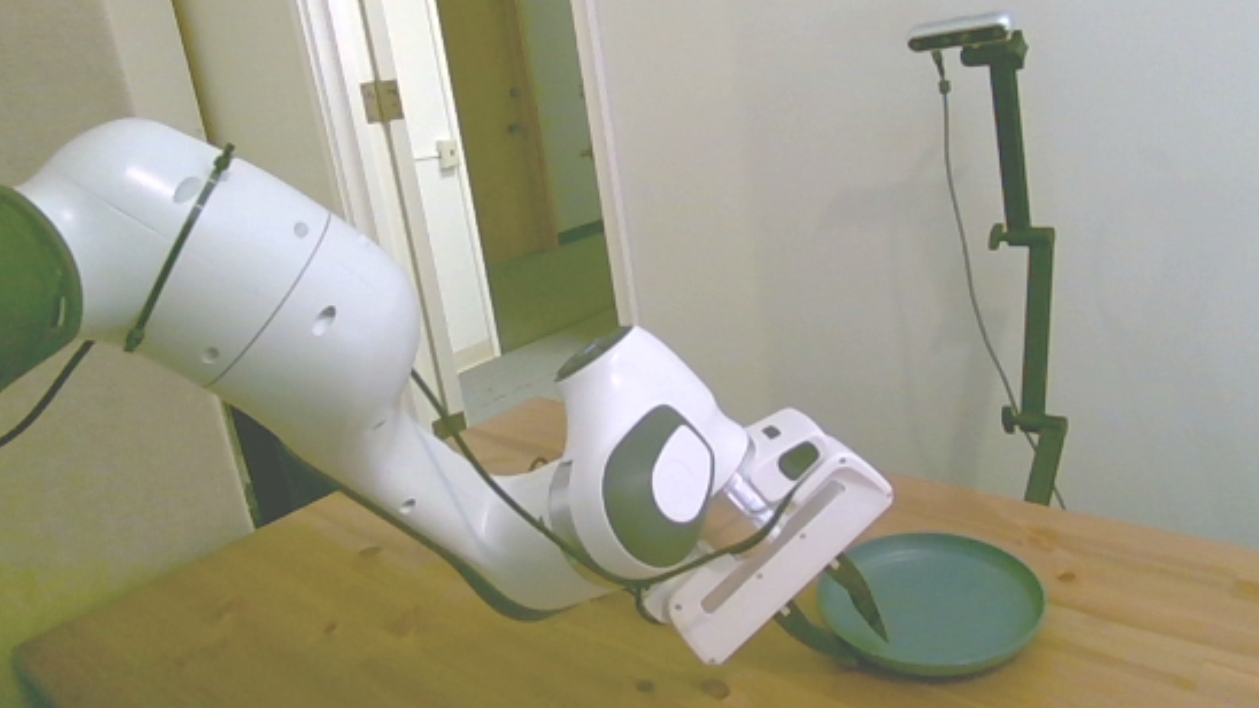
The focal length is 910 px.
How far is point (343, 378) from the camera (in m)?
0.452
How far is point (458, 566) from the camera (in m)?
0.612
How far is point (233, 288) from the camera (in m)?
0.422
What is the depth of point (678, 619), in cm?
67.6
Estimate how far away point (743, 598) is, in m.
0.685
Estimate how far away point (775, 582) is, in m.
0.689
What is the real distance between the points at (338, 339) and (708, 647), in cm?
39.2
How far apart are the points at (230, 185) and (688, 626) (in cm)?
44.6
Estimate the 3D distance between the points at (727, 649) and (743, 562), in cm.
6.9
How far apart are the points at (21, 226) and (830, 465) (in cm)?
51.2
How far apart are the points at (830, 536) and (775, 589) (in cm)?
5.8
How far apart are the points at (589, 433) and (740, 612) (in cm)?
21.1
